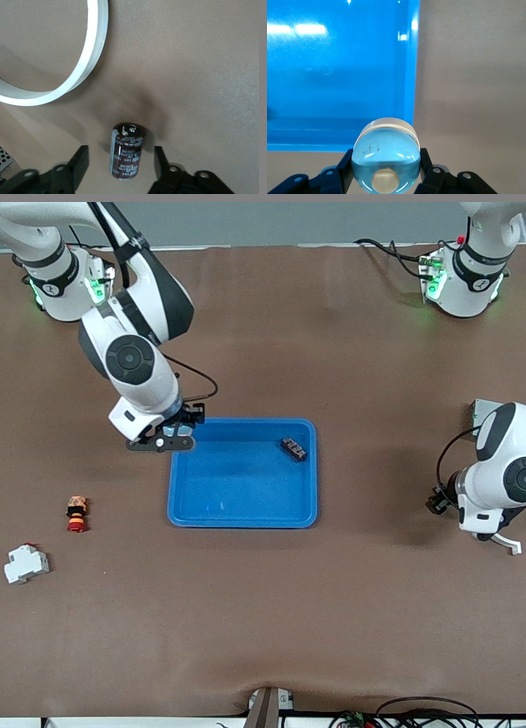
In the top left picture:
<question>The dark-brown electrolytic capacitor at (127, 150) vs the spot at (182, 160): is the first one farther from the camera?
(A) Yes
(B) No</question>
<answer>(B) No</answer>
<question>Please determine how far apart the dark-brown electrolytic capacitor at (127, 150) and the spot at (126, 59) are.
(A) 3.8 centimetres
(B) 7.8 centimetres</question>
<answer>(B) 7.8 centimetres</answer>
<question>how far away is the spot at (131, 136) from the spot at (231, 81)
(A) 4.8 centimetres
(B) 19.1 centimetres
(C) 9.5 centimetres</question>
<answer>(C) 9.5 centimetres</answer>
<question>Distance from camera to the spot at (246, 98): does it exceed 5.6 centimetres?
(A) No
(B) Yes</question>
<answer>(B) Yes</answer>
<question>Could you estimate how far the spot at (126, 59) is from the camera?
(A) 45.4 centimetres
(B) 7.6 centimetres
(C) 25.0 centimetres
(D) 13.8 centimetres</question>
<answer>(D) 13.8 centimetres</answer>
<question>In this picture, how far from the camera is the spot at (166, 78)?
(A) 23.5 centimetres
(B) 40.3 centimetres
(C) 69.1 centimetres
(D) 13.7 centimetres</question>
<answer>(D) 13.7 centimetres</answer>
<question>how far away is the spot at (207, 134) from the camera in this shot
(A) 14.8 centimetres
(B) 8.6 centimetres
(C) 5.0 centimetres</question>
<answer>(A) 14.8 centimetres</answer>
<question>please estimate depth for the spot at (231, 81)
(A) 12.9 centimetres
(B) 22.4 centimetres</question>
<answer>(A) 12.9 centimetres</answer>
